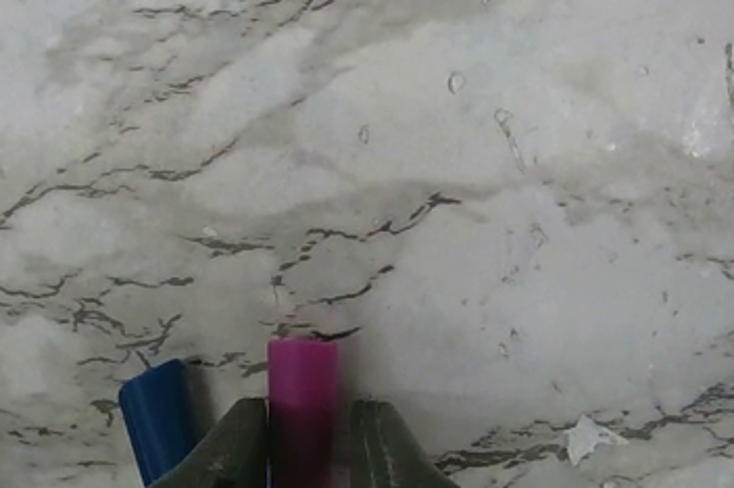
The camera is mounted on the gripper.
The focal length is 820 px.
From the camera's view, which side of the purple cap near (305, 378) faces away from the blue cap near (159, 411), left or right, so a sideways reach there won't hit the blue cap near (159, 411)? Right
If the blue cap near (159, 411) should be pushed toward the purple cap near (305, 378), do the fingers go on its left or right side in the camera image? Left
